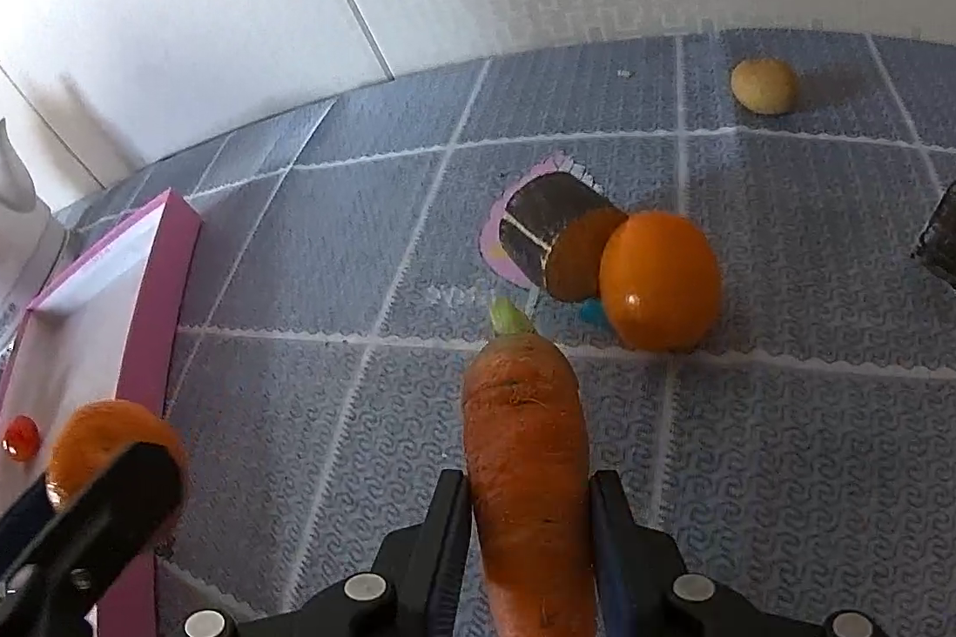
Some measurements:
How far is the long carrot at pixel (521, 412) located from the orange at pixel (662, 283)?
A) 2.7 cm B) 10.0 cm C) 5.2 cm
C)
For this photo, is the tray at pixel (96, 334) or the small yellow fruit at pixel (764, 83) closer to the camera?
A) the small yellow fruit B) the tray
A)
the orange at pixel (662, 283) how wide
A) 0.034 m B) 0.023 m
A)
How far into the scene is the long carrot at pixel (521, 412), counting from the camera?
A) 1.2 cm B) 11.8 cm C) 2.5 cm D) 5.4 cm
B)
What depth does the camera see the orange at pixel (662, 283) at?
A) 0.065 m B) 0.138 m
B)
